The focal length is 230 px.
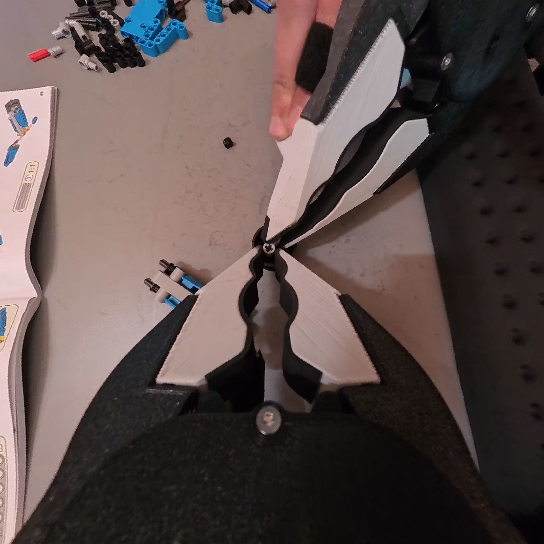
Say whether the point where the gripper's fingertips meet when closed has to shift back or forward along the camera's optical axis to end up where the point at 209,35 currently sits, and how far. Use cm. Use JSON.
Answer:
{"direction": "forward", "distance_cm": 6.1}

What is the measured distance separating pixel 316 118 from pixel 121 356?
0.610 ft

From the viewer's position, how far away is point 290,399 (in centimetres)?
15.4

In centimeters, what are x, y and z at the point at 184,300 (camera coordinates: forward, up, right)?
(9.1, -1.1, -3.5)

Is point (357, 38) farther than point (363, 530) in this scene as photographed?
Yes

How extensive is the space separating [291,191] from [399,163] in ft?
0.222

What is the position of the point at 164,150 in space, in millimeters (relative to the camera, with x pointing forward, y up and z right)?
(191, 101, -90)

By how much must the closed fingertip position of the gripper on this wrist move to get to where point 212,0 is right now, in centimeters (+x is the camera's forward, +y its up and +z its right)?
(5.8, 23.6, -5.5)

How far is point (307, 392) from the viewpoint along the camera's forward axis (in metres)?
0.074

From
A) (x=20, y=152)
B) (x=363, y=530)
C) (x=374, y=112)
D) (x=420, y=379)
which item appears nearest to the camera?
(x=363, y=530)

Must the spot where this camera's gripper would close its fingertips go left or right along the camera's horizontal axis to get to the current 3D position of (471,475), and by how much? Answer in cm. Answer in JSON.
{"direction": "right", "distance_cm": 4.1}

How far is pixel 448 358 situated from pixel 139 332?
0.716ft

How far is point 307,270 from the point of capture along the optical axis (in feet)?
0.362

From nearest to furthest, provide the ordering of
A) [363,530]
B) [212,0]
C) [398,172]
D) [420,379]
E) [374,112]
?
[363,530], [420,379], [374,112], [398,172], [212,0]

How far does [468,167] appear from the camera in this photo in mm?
166

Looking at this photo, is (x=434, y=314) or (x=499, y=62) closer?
(x=499, y=62)

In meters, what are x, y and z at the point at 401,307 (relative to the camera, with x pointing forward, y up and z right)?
(0.166, -0.026, 0.094)

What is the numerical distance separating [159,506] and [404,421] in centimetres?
5.4

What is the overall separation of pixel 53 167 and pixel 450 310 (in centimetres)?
32.7

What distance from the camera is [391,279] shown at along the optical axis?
0.558ft

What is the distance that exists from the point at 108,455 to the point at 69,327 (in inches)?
6.21

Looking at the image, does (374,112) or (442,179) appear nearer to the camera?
(374,112)

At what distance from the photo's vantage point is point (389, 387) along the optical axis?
0.062 m

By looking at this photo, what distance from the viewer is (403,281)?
0.170 m

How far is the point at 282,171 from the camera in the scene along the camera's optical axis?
117 millimetres

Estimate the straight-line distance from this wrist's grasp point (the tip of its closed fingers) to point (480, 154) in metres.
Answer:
0.170

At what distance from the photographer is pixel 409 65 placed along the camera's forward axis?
0.346 ft
